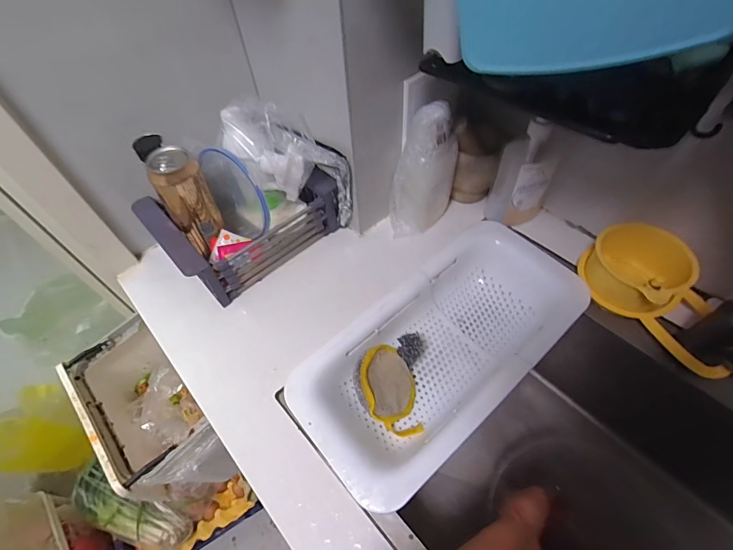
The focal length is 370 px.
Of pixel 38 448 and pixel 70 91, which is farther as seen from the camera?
pixel 38 448

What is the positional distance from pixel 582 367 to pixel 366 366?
355 millimetres

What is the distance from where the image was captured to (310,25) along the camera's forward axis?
0.41m

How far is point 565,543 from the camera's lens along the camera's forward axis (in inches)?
18.64

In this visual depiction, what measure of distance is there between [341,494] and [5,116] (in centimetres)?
54.9

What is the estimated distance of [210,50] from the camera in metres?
0.53

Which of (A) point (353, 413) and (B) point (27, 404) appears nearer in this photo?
(A) point (353, 413)

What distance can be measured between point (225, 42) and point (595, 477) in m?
0.83

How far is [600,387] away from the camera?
0.58 meters

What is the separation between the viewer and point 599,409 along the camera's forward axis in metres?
0.60

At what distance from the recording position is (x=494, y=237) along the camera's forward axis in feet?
1.88

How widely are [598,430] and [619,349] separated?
19.2 centimetres

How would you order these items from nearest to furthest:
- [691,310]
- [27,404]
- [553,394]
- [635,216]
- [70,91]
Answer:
[70,91], [691,310], [635,216], [553,394], [27,404]

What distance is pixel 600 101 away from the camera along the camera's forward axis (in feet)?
1.29

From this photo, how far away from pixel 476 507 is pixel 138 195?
2.270 feet

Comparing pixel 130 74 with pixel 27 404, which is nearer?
pixel 130 74

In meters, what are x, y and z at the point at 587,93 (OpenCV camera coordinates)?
(0.237, -0.194, 0.396)

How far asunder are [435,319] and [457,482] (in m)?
0.25

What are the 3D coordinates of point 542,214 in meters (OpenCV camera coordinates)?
(0.303, -0.103, 0.634)

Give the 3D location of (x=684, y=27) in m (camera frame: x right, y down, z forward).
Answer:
(0.195, -0.152, 0.226)

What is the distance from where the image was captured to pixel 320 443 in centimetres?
42.6

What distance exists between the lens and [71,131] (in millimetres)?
483

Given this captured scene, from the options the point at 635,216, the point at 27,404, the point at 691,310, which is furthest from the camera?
the point at 27,404
